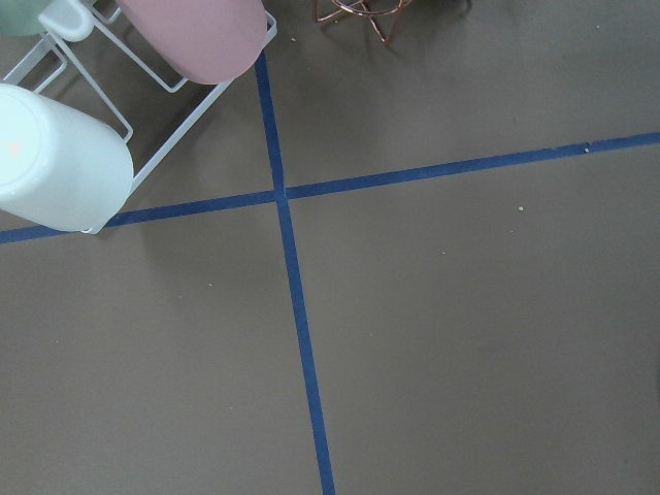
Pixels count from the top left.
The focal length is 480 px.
camera depth of pixel (278, 83) = 40 cm.
pixel (282, 320) depth estimate = 39 cm.
range to pixel (306, 71) = 40 cm.
distance from pixel (212, 253) to pixel (123, 220) = 8 cm.
sensor-to-pixel (123, 220) distance = 38 cm.
pixel (484, 422) depth (from camera) = 39 cm.
